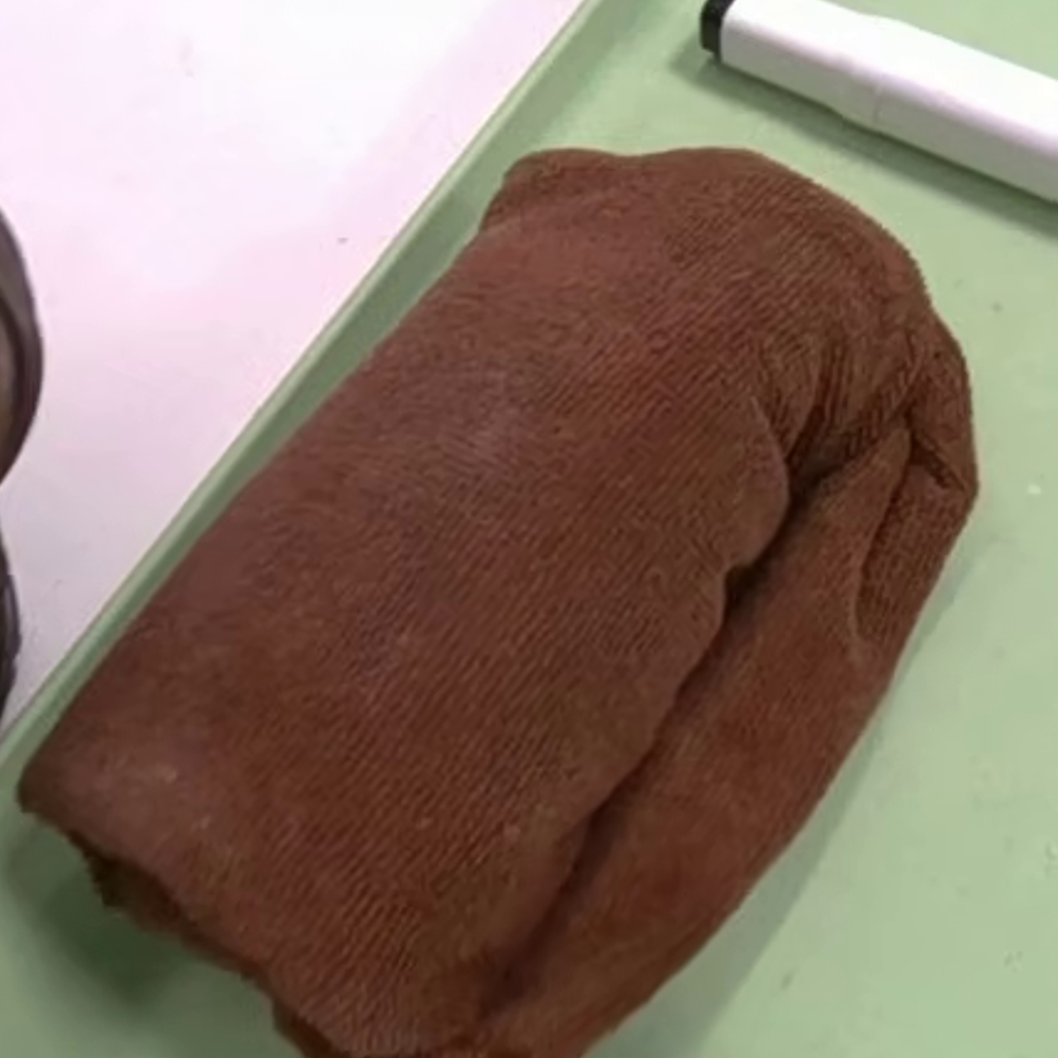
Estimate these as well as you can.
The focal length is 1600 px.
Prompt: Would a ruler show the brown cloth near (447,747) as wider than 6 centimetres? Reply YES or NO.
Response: YES.

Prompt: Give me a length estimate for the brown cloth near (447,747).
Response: 12 centimetres.

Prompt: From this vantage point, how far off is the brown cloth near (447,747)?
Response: 18 centimetres.

